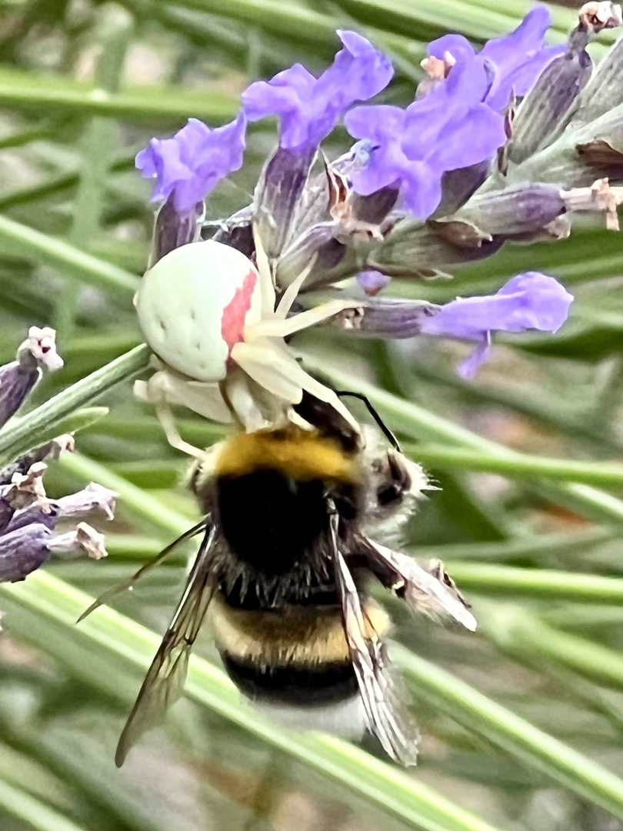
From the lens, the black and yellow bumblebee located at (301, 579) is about 6.2 cm away.
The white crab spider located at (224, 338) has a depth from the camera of 4.9 cm.
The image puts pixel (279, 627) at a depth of 6.4 cm.
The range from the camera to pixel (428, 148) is 4.6 cm.
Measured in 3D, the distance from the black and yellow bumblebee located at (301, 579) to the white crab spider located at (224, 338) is 1.7 cm.
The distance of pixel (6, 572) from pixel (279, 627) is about 1.5 cm.
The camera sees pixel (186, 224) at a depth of 5.1 cm.
